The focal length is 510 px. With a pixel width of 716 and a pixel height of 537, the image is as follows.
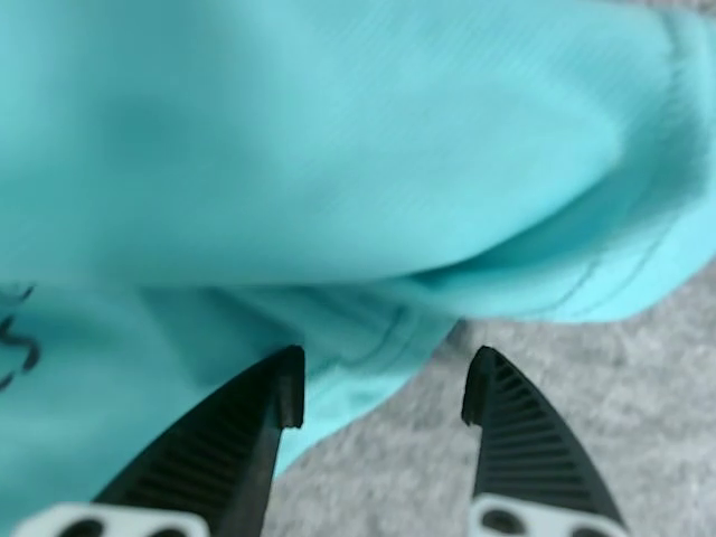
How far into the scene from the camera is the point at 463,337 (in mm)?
132

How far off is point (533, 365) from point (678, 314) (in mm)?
39

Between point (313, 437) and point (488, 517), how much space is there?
0.221 ft

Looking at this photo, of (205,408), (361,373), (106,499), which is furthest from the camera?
(361,373)

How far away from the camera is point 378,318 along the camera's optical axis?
12.4cm

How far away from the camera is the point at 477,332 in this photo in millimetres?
133

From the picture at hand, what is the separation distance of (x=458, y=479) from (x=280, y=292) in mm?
69

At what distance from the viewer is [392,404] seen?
0.135 metres

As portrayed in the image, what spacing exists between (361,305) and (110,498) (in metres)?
0.066

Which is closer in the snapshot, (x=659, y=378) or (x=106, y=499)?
(x=106, y=499)

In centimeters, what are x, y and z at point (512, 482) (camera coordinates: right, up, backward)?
(2.6, -3.6, -8.3)

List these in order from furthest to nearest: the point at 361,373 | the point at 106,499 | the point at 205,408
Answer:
the point at 361,373 → the point at 205,408 → the point at 106,499

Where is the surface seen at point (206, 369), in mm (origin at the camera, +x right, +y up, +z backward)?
(-37, -28, -130)

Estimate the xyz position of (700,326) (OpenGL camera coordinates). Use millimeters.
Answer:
(90, -16, -132)

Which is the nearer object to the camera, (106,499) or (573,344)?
(106,499)

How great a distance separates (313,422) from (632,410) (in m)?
0.083

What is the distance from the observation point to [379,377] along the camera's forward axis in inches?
4.88

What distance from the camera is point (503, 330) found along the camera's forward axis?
0.437ft

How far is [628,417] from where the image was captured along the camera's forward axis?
13.4cm

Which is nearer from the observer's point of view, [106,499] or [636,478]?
[106,499]

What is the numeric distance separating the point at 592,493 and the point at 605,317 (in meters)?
0.059

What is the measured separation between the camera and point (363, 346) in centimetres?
12.3

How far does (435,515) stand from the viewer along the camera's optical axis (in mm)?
137
